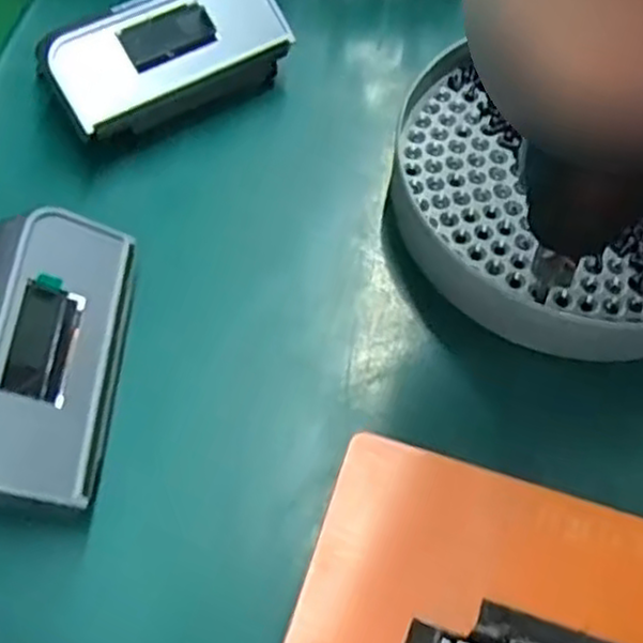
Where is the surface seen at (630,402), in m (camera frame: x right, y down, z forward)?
(0.084, 0.022, 0.210)

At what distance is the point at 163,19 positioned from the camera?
0.241 metres

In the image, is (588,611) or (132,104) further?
(132,104)

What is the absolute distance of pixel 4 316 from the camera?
0.182 m

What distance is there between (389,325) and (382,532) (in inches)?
2.73

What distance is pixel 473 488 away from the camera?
0.177 m

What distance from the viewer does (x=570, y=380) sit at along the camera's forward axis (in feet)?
0.701

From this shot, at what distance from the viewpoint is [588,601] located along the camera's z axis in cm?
16.6

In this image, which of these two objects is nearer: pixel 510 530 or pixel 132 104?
pixel 510 530

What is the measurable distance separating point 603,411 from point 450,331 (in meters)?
0.046

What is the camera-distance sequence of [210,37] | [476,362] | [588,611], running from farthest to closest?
[210,37] > [476,362] > [588,611]

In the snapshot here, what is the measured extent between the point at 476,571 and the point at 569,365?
0.072 meters

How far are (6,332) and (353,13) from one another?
0.603 ft

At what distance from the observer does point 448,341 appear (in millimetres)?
220

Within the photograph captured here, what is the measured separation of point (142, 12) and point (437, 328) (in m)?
0.132

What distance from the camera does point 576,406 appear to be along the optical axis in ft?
0.692

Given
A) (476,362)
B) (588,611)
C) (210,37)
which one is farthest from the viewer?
(210,37)

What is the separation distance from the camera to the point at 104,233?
0.680ft

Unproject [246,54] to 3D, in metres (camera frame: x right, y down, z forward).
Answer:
(-0.024, -0.085, 0.247)

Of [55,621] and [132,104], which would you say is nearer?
[55,621]

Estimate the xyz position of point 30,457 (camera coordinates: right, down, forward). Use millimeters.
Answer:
(-65, 30, 172)

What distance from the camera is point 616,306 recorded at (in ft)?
0.697
